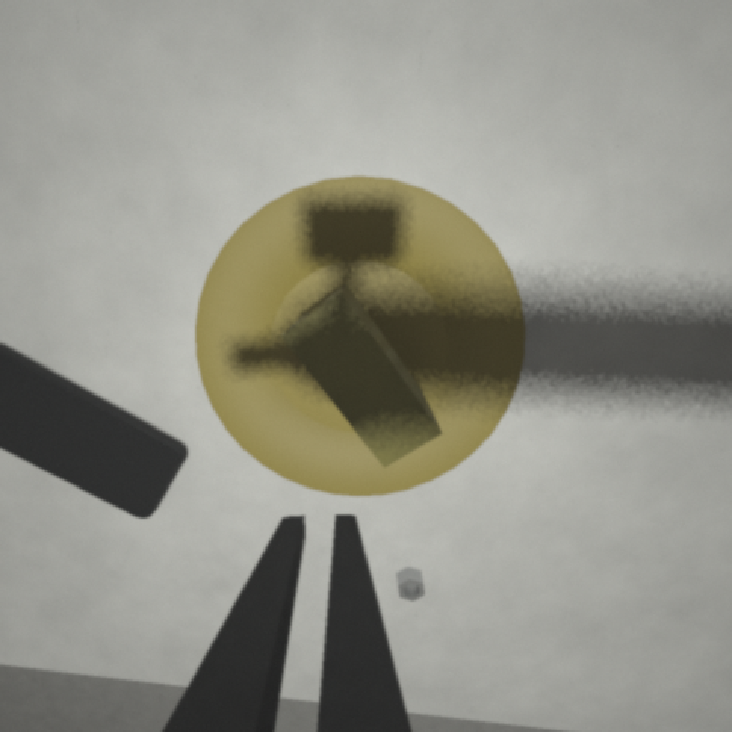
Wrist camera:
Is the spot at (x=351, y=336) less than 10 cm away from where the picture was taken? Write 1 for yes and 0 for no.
0
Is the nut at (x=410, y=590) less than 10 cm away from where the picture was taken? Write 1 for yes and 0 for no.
0
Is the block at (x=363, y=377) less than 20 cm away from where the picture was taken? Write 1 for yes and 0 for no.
1
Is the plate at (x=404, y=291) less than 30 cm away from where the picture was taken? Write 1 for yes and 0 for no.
1
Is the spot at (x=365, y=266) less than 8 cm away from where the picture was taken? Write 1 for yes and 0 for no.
0
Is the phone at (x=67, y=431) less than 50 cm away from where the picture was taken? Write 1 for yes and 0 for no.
1
